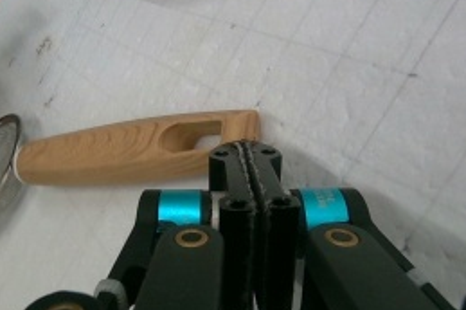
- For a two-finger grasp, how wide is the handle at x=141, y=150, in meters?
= 0.019
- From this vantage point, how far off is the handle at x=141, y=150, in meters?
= 0.119
